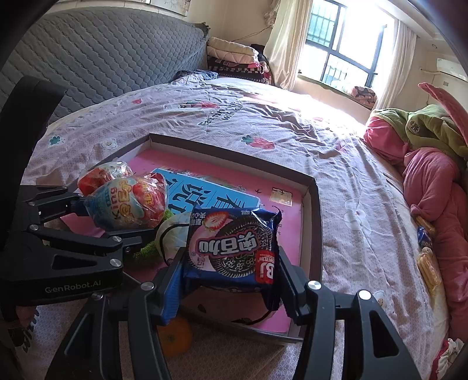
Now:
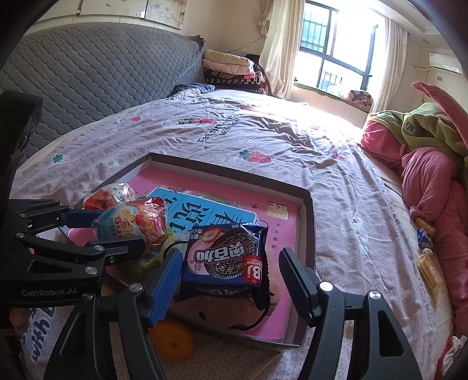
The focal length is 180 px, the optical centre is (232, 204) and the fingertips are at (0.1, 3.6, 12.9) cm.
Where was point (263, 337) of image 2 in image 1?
[266, 330]
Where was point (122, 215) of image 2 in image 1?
[119, 185]
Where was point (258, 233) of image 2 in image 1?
[270, 222]
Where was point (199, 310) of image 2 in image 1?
[199, 303]
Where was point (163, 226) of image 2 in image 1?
[162, 201]
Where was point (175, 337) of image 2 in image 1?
[172, 329]
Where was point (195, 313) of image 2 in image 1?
[194, 305]
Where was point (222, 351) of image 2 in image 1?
[222, 344]
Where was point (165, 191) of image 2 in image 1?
[164, 172]
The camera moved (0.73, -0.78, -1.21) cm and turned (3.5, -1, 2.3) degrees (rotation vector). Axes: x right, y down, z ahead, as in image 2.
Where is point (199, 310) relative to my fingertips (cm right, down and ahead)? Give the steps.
In image 1: (199, 303)
Lens distortion: too large to triangulate
Depth: about 11.4 cm
Right of the camera: about -2.4 cm
Down from the camera: about 7.8 cm
From the fingertips = (right, down, depth) - fingertips = (-2.4, 7.8, 11.4) - (0.1, 3.6, 12.9) = (-2.5, 4.2, -1.5) cm
Would the fingertips close on that exact spot? no
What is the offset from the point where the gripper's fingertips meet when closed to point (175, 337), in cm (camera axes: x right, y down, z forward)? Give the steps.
In image 1: (172, 329)
Lens distortion: too large to triangulate
Depth: about 10.2 cm
Right of the camera: about -4.2 cm
Down from the camera: about 9.8 cm
From the fingertips = (right, down, depth) - fingertips = (-4.2, 9.8, 10.2) - (0.1, 3.6, 12.9) = (-4.3, 6.2, -2.7) cm
Would the fingertips close on that exact spot? no
